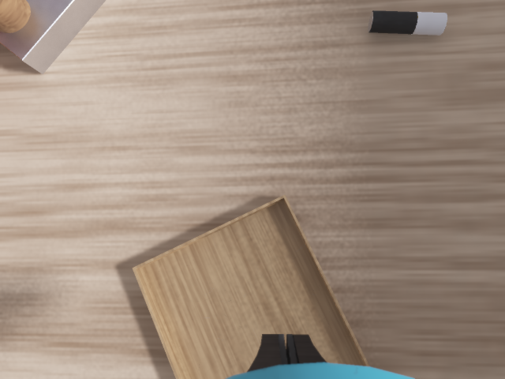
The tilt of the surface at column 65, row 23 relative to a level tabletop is 90°.
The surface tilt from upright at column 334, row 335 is 90°.
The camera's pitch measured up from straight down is 9°.
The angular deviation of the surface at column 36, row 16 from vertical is 90°.
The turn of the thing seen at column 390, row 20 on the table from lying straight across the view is 6°.
